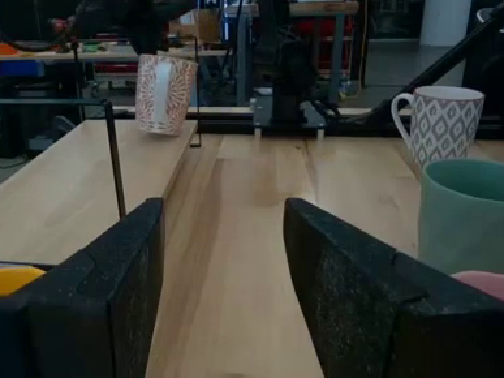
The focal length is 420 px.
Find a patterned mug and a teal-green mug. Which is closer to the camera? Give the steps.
Patterned mug: pixel (166, 72), depth ~ 57.9 cm
Teal-green mug: pixel (483, 210), depth ~ 30.5 cm
Comparison: 30.5 < 57.9
Answer: teal-green mug
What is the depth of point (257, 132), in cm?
77.1
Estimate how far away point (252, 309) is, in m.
0.352
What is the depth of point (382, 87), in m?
3.674
